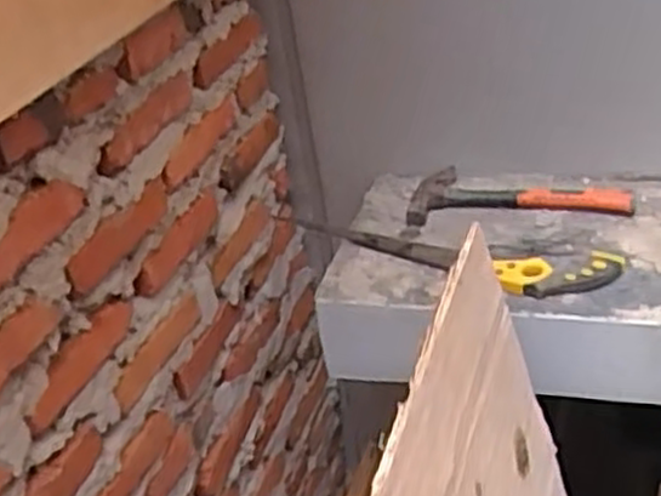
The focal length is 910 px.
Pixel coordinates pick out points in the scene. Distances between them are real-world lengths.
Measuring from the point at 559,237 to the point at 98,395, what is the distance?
603 mm

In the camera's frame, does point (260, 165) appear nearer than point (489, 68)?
No

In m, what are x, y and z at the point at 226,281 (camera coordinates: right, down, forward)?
(-0.142, 0.046, 1.290)

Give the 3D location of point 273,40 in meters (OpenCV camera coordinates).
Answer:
(-0.085, -0.313, 1.380)

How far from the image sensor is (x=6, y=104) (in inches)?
31.87

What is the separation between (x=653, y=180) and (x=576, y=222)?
6.20 inches

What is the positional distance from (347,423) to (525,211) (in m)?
0.71

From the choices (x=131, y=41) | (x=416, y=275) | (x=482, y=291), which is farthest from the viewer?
(x=416, y=275)

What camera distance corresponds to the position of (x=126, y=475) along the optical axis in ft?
3.54

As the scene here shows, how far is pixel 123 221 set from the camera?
3.395 ft

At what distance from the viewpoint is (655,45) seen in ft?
3.32

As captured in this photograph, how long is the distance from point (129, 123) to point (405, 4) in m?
0.42

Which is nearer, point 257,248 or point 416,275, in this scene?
point 416,275

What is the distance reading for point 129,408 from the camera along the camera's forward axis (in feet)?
3.53

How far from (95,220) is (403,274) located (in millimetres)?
397

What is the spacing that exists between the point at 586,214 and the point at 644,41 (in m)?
0.29

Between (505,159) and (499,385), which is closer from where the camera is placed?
(499,385)

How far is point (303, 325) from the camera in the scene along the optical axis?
1.55 m

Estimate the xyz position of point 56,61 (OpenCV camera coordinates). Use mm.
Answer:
(-254, -175, 882)

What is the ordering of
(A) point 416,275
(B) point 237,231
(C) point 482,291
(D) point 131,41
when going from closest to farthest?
(C) point 482,291 < (D) point 131,41 < (A) point 416,275 < (B) point 237,231

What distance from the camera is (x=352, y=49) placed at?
1439 millimetres

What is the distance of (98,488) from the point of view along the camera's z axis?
101.8cm

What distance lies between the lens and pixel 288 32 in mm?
1413
